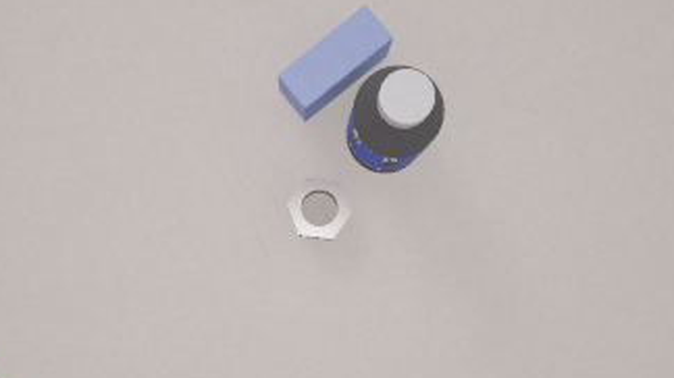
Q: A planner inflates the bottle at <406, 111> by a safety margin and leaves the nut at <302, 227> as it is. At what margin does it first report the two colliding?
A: 20 mm
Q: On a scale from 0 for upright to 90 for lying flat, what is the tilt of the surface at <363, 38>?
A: 90°
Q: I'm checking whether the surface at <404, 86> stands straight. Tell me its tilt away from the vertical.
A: 90°
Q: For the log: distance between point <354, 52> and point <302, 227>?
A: 117 mm
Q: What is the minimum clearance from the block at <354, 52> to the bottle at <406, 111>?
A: 15 mm
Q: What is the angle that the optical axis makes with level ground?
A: 83°
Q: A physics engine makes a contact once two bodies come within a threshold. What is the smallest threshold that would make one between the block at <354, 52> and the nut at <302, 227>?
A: 41 mm
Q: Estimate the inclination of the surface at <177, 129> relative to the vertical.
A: 90°
